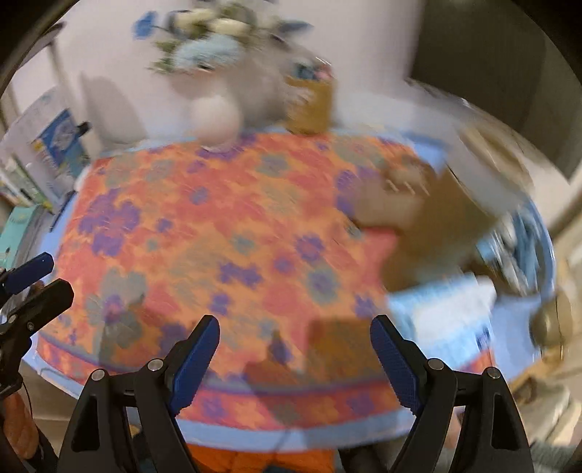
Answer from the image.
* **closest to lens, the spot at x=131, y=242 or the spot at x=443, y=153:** spot at x=131, y=242
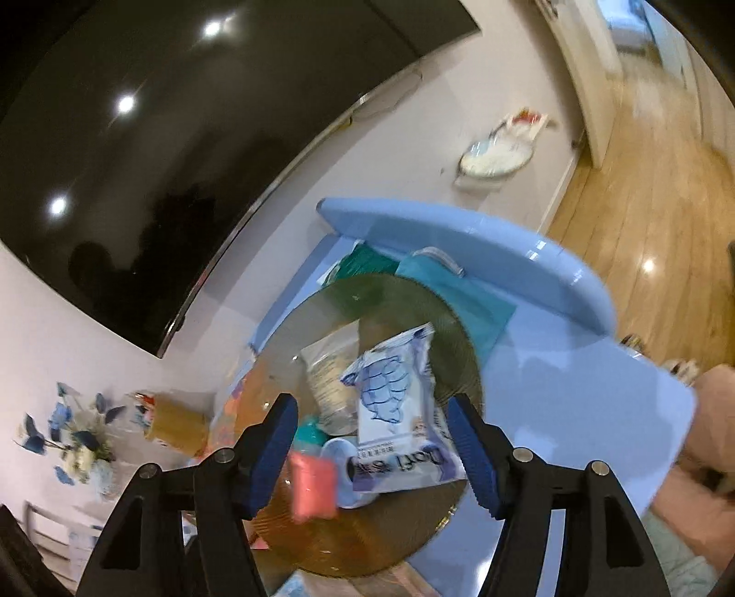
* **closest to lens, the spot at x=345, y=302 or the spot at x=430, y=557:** spot at x=430, y=557
